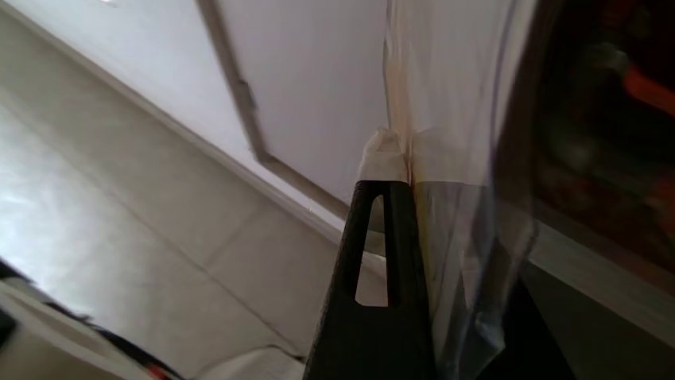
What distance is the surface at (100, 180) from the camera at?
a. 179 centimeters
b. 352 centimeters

a.

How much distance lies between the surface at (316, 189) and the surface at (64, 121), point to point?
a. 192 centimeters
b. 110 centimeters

b.

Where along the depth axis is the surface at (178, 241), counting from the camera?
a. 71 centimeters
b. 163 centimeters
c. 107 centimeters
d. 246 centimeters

b.

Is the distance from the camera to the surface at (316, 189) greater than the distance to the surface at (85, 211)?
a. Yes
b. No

b.

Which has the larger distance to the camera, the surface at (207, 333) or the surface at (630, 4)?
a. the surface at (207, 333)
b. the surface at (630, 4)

a.

